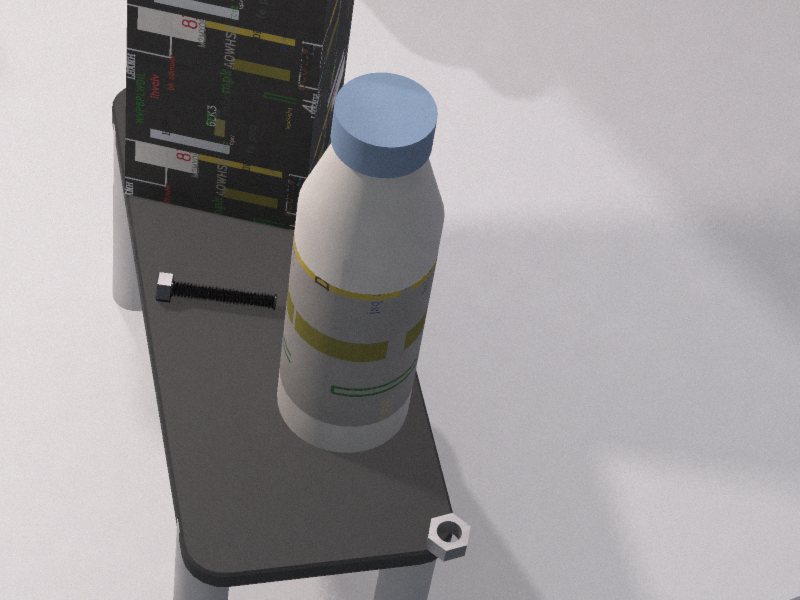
Operator: Could you estimate how far the bolt at [201, 292] is from the camera? Measure in m.
Robot: Approximately 0.726 meters.
Operator: Could you estimate how far the nut at [449, 527] is from the camera? Measure in m.
Robot: Approximately 0.680 meters.
Operator: Could you estimate how far point [207, 187] is from the camera? Measure in m.
Robot: Approximately 0.747 meters.
Operator: Could you estimate how far the bottle at [362, 268] is from the camera? Measure in m.
Robot: Approximately 0.624 meters.
Operator: Could you estimate how far point [427, 122] is from the camera? Measure in m.
Robot: Approximately 0.602 meters.
Operator: Could you estimate how far point [468, 563] is from the camera? Measure in m.
Robot: Approximately 0.794 meters.
